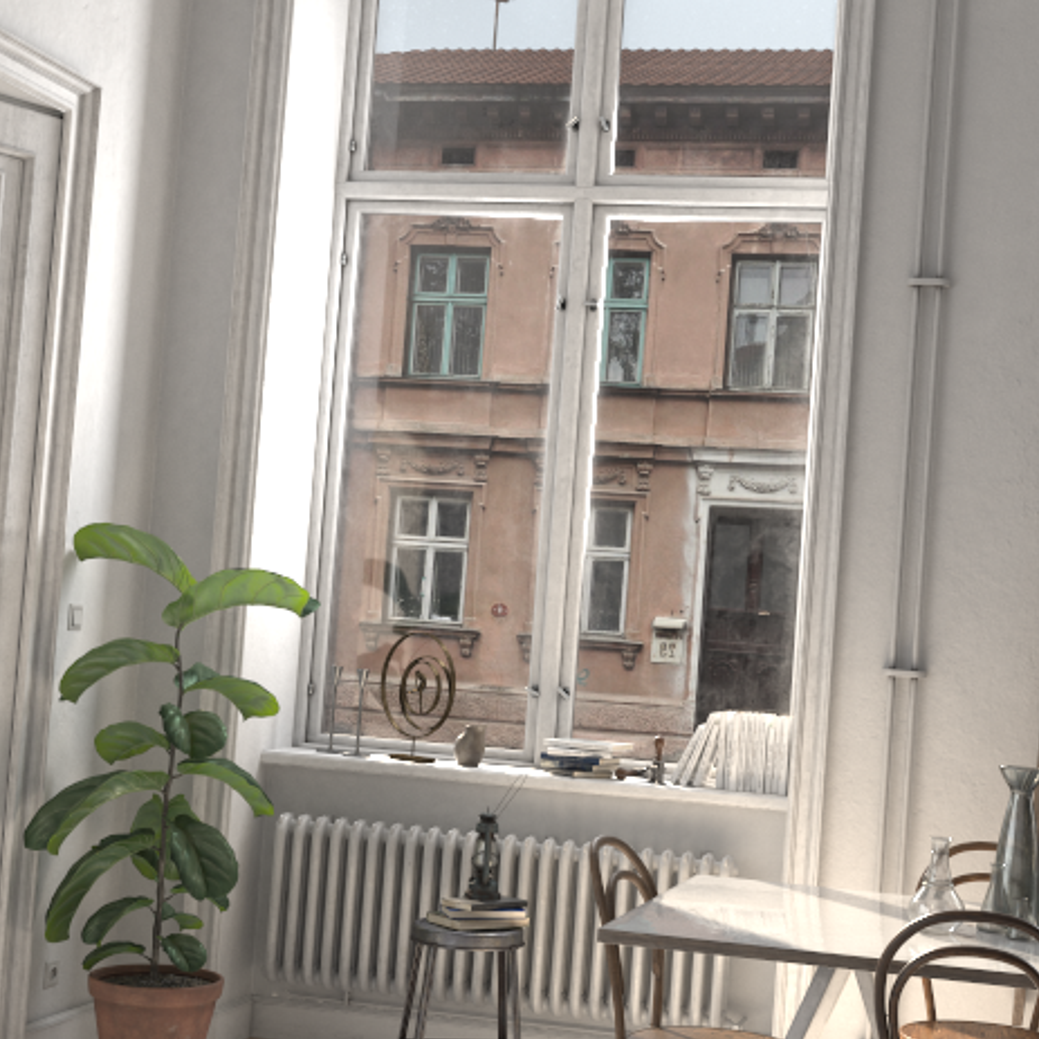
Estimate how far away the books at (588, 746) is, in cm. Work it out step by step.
Opposite edges: (541, 743), (634, 750)
Physical size ≈ 30.4 cm
Apparent size = √((634 − 541)² + (750 − 743)²) = 93 px
Focal length ≈ 1990 px
Depth = focal length × physical size / apparent size = 1990 × 30.4 / 93 = 650.5 cm
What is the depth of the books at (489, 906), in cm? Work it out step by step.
Opposite edges: (439, 904), (527, 904)
Physical size ≈ 26.4 cm
Apparent size = 527 − 439 = 88 px
Depth = focal length × physical size / apparent size = 1990 × 26.4 / 88 = 597.0 cm
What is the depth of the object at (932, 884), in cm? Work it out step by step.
Opposite edges: (935, 836), (935, 914)
Physical size ≈ 18.2 cm
Apparent size = 914 − 836 = 78 px
Depth = focal length × physical size / apparent size = 1990 × 18.2 / 78 = 464.3 cm
